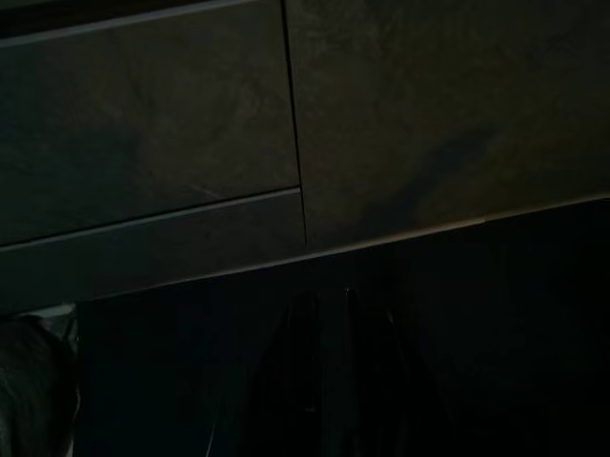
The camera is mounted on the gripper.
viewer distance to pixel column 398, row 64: 0.309 metres
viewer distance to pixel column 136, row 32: 0.239 metres
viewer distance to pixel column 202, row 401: 0.663 metres
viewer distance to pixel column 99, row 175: 0.359 metres
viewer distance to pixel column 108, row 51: 0.247 metres
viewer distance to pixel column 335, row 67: 0.300 metres
